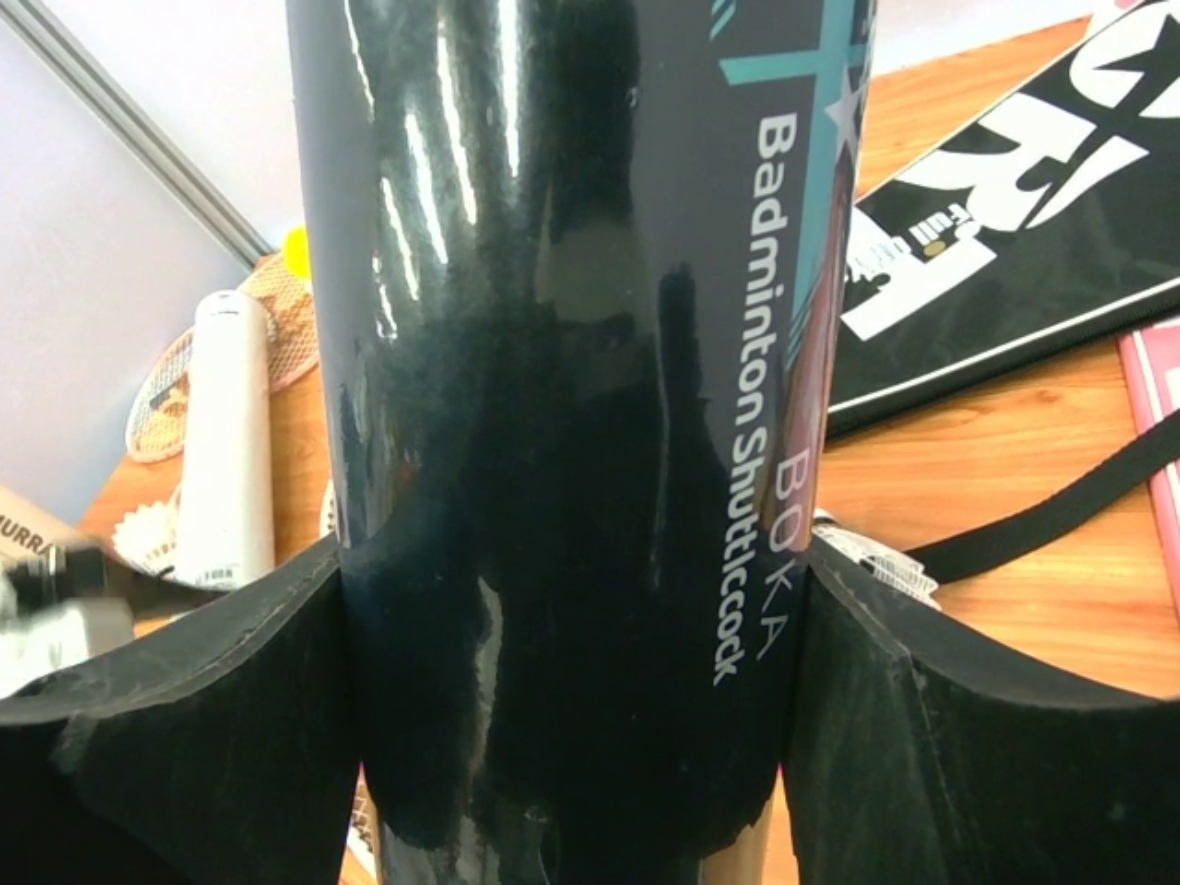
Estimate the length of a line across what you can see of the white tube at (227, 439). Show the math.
True size ≈ 6.6 cm
Endpoints: (185, 437), (267, 442)
Size in the image = √((267 − 185)² + (442 − 437)²) = 82 px
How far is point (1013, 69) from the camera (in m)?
0.541
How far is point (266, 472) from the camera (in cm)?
62.0
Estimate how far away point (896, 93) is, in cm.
58.9
